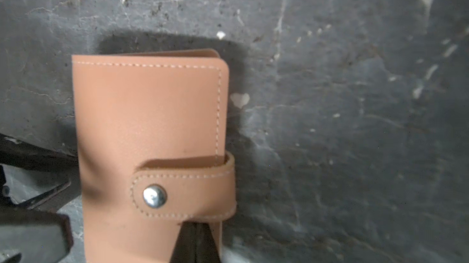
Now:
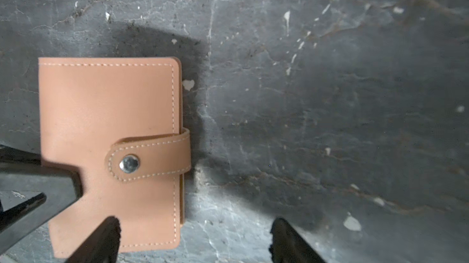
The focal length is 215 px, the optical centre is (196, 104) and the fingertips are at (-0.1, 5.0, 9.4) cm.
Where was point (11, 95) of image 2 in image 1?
[9, 94]
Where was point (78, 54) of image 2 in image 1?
[86, 48]
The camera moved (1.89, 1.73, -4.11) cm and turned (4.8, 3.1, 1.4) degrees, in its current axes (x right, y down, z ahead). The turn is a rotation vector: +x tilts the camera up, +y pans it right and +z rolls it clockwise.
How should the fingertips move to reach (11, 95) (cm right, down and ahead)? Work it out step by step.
Same point in image 1: (9, 94)
Lens distortion: small
Corrected for the turn = (9, 94) rotated by (-4.8, -3.1, -1.4) degrees = (-13, 117)
Shift in x = -13 - 11 = -24 px
Pixels from centre = -13 - 196 = -209 px
Depth = (focal length · move right - pixels from centre · move ahead) / shift = (215 · 1.89 - (-209) · (-4.11)) / (-24) = (406.35 - 858.99) / (-24) = -452.64 / (-24) = 18.9 cm
Right of the camera = (x - centre x) · depth / focal length = (11 - 196) · 18.9 / 215 = -16.3 cm
Down from the camera = (y - centre y) · depth / focal length = (95 - 104) · 18.9 / 215 = -0.8 cm
From the fingertips = (right, down, depth) - fingertips = (-16.3, -0.8, 18.9) - (-0.1, 5.0, 9.4) = (-16.2, -5.8, 9.5) cm
Between the fingers? no
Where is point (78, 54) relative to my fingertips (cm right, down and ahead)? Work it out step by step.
Same point in image 1: (86, 48)
Lens distortion: small
Corrected for the turn = (86, 48) rotated by (-4.8, -3.1, -1.4) degrees = (72, 68)
Shift in y = 68 - 54 = 14 px
Pixels from centre = 68 - 104 = -36 px
Depth = (focal length · move down - pixels from centre · move ahead) / shift = (215 · 1.73 - (-36) · (-4.11)) / 14 = (371.95 - 147.96) / 14 = 223.99 / 14 = 16.0 cm
Right of the camera ≈ -8.8 cm
Down from the camera ≈ -3.5 cm
From the fingertips = (right, down, depth) - fingertips = (-8.8, -3.5, 16.0) - (-0.1, 5.0, 9.4) = (-8.7, -8.5, 6.6) cm
Between the fingers? no
